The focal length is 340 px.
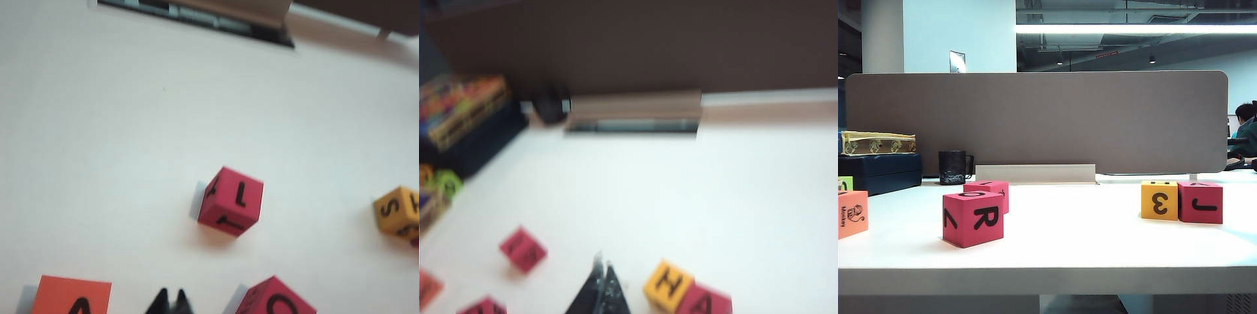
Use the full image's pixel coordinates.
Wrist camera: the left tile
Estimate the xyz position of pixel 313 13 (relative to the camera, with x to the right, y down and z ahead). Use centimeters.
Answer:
(24.0, -33.0, 80.5)

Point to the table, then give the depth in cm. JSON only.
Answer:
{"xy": [108, 135], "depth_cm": 39.8}

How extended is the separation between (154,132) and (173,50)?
0.176m

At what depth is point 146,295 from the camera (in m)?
0.311

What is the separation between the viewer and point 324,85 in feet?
2.112

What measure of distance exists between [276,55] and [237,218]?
15.70 inches

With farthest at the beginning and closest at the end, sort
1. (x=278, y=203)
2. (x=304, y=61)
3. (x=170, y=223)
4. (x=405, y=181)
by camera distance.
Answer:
(x=304, y=61) → (x=405, y=181) → (x=278, y=203) → (x=170, y=223)

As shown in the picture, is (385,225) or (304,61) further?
(304,61)

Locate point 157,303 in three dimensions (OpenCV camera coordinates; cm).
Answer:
(-1.3, 3.7, 8.5)

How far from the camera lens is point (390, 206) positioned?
468mm

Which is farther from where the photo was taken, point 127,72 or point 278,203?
point 127,72

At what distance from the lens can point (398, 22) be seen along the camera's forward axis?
32.77 inches

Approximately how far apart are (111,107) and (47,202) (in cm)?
14.8

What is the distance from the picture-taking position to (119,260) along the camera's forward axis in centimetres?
32.0

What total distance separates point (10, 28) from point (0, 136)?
174 mm

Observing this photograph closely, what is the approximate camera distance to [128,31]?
20.66 inches

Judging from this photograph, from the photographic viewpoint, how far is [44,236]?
308mm

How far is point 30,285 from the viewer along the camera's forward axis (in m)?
0.282
